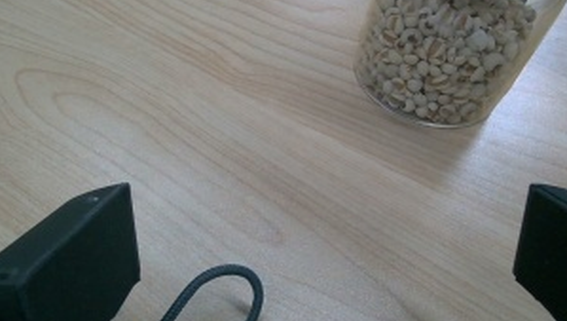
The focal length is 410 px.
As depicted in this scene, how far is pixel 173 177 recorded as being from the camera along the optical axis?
0.430 feet

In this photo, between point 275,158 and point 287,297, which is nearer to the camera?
point 287,297

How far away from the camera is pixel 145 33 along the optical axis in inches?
6.94

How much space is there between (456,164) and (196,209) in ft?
0.297

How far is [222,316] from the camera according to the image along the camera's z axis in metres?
0.107

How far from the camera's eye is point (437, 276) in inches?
4.62

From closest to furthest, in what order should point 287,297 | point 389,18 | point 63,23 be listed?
point 287,297 < point 389,18 < point 63,23

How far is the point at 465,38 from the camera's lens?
0.127m

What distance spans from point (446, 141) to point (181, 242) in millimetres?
100

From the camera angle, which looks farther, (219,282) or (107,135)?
(107,135)

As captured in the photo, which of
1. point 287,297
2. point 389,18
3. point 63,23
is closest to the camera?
point 287,297

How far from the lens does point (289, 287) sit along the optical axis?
0.111 meters

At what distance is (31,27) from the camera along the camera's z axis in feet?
0.570

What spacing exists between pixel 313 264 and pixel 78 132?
0.090m

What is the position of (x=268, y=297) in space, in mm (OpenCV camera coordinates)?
(-4, 37, 110)

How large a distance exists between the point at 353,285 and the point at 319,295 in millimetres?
10

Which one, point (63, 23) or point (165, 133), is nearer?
point (165, 133)

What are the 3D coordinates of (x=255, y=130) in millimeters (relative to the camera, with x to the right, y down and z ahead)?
(-10, -11, 147)

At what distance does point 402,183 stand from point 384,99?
0.035m

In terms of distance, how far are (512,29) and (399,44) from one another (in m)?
0.034

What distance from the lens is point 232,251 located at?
117mm

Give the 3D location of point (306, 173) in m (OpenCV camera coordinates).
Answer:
(0.008, 0.004, 0.137)

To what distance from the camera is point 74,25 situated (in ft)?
0.578
